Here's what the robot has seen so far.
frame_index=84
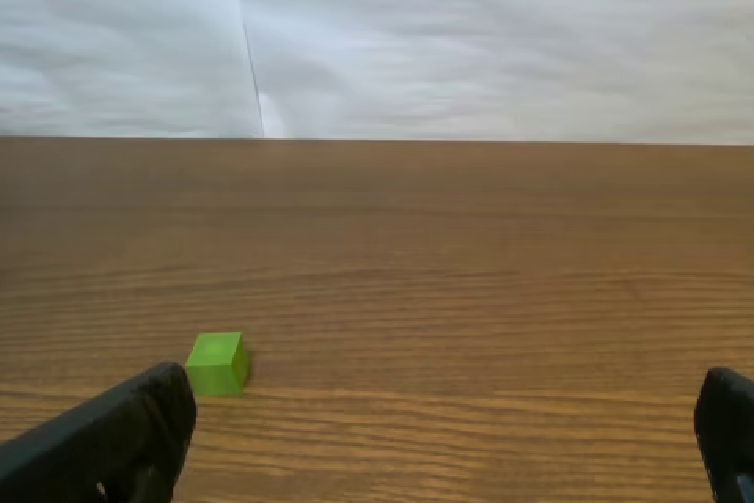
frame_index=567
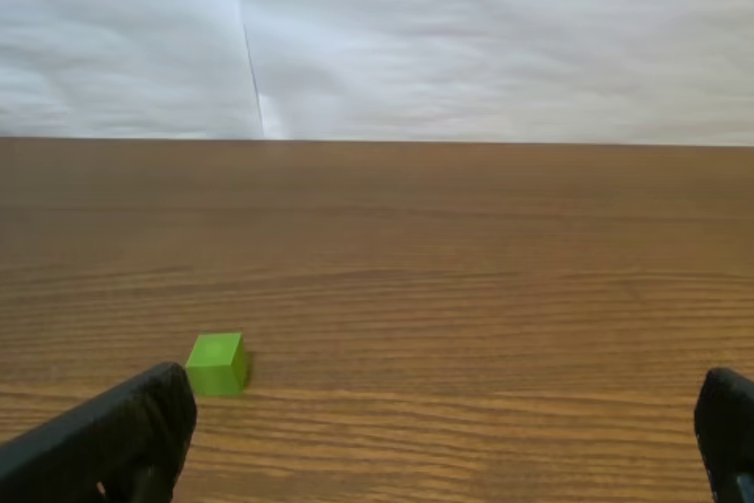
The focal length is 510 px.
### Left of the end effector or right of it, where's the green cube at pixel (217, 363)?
Left

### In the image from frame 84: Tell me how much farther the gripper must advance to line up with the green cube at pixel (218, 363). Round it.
Approximately 13cm

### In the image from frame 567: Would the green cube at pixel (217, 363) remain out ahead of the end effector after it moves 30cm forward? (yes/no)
No

